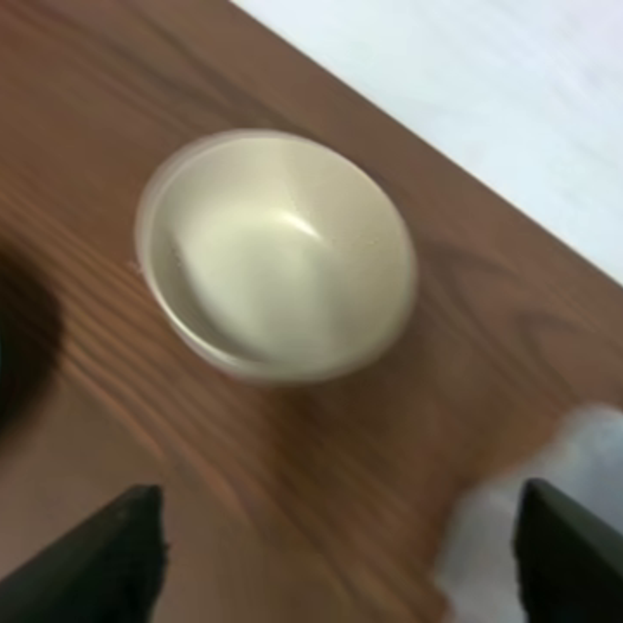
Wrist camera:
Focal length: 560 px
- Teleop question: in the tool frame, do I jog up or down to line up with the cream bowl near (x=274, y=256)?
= down
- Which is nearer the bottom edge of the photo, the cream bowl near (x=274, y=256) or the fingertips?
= the fingertips
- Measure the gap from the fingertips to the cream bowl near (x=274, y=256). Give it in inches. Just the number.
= 13.0
